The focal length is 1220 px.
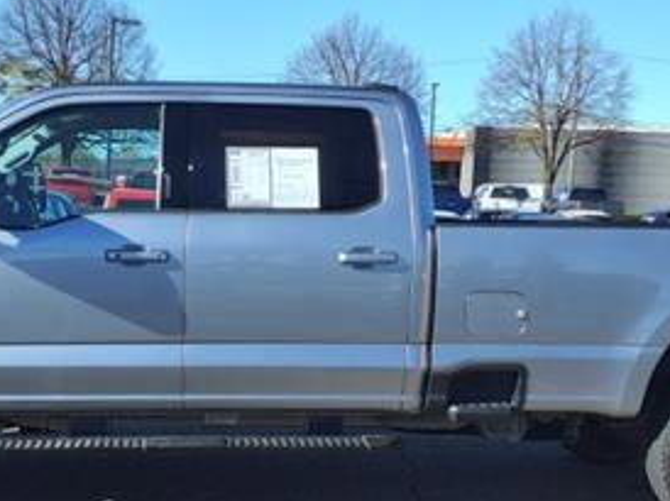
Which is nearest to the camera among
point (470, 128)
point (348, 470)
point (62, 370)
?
point (62, 370)

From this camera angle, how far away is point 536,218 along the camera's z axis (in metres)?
5.65

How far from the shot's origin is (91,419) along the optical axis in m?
5.50

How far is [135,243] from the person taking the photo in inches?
210

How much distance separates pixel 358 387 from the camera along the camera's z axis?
5547 mm

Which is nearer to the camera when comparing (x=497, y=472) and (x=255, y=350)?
(x=255, y=350)

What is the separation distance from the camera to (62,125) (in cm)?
552

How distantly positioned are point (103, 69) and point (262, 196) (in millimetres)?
39399

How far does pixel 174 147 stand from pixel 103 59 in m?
39.9

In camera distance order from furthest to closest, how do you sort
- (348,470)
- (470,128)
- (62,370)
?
(470,128) > (348,470) > (62,370)

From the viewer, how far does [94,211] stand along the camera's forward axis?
5413 mm

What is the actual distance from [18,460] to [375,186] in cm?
288

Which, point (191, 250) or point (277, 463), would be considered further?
point (277, 463)

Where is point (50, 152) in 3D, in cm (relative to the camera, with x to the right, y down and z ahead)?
(-129, -44, 550)

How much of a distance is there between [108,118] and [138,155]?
214 mm

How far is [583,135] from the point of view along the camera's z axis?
6360 centimetres

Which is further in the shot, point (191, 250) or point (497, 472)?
point (497, 472)

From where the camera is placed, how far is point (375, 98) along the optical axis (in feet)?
18.8

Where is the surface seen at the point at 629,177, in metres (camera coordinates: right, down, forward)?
(16.85, -4.16, 71.14)

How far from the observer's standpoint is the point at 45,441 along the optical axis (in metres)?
5.40

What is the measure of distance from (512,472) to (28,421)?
289 cm

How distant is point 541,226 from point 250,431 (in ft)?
5.34

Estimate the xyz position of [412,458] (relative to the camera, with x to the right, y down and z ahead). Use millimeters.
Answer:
(457, 1237, 7241)
